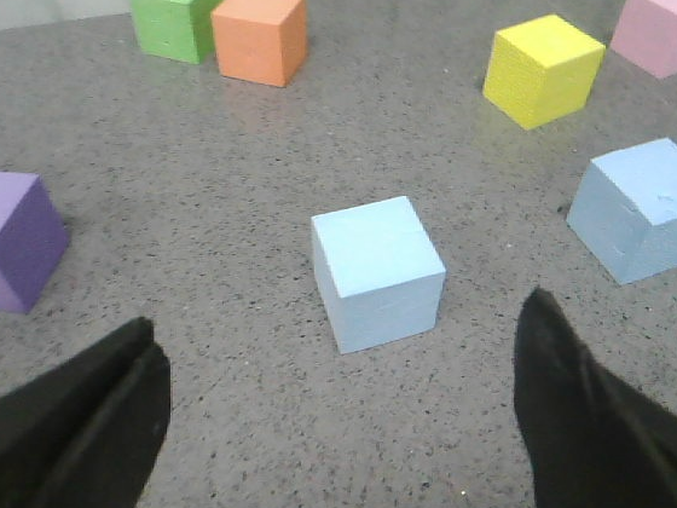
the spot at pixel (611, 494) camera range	3 in
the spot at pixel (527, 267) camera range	15 in
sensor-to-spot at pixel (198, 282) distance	15 in
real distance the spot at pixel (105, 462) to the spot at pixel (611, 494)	3 in
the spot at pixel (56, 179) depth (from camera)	18 in
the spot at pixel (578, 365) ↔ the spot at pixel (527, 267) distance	12 in
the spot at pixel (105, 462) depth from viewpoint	3 in
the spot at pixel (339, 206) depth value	17 in
